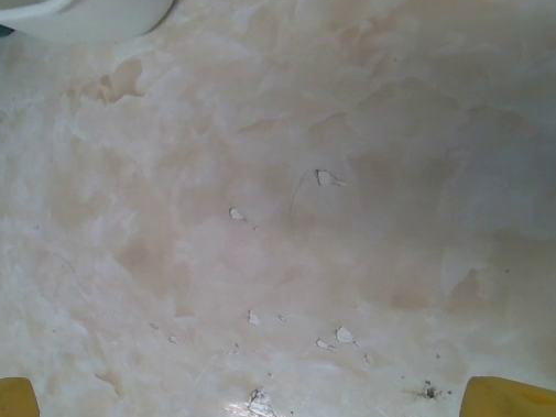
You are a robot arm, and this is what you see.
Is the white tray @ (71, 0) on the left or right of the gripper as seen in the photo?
Left.
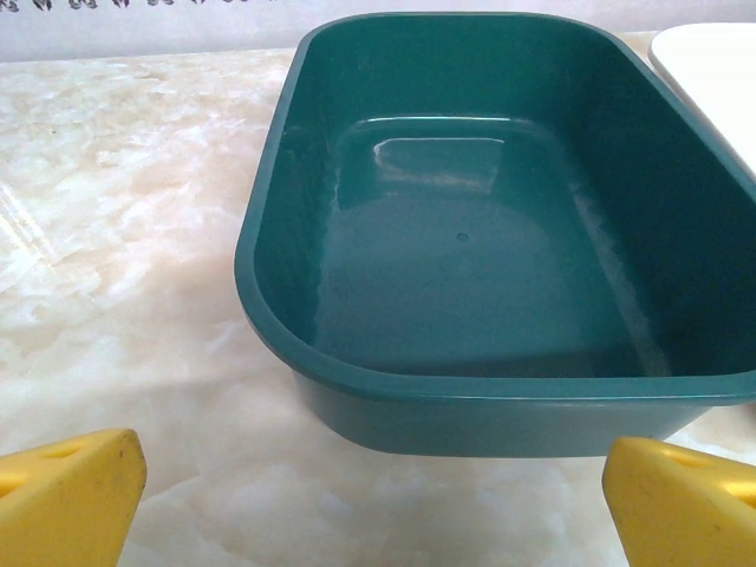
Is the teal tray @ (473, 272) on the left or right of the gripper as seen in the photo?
Right.
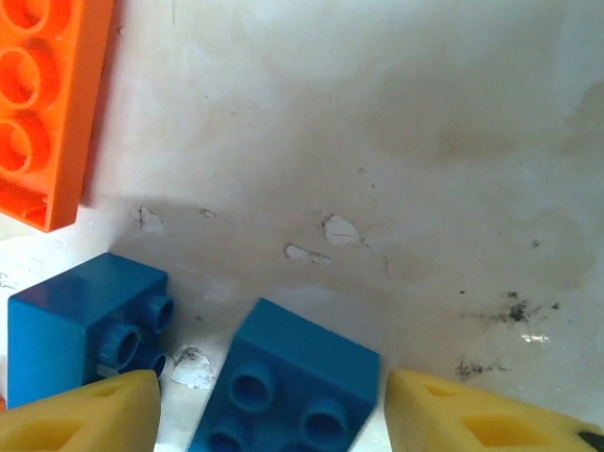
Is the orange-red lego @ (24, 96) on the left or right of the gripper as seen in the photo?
Left.
